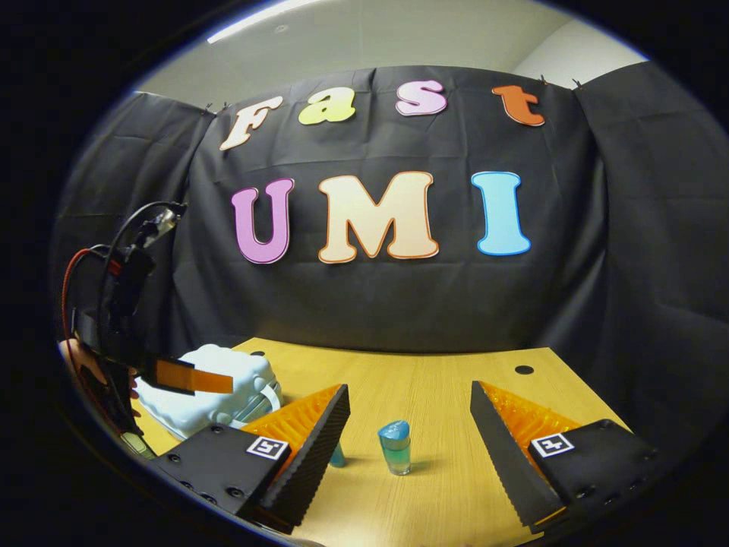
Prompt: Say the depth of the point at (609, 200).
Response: Roughly 20.3in

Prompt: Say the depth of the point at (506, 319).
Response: Roughly 25.6in

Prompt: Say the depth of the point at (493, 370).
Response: Roughly 22.1in

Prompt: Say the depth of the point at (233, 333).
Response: Roughly 36.6in

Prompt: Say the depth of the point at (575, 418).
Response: Roughly 10.6in

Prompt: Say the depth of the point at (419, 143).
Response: Roughly 28.1in

